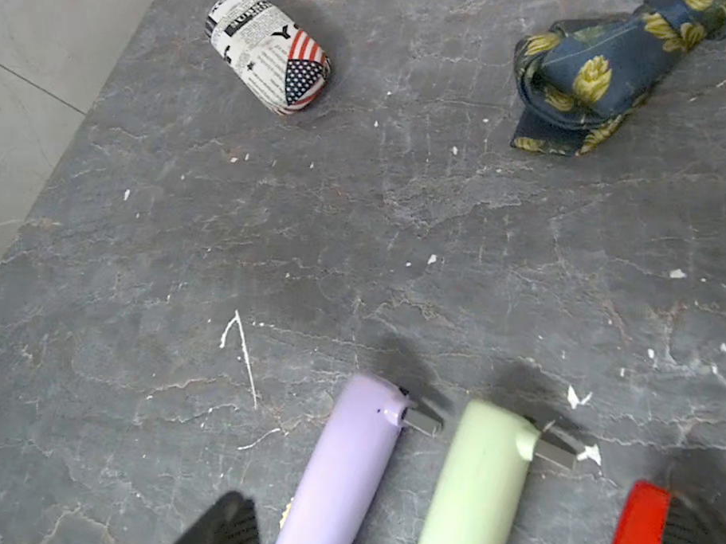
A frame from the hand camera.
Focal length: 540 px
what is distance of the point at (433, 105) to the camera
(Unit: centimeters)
35.2 cm
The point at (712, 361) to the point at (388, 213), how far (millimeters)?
202 mm
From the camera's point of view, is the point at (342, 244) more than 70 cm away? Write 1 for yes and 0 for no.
0
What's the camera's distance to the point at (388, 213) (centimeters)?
34.8 cm
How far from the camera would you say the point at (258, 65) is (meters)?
0.415 m
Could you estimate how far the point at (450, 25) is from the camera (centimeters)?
36.4 cm
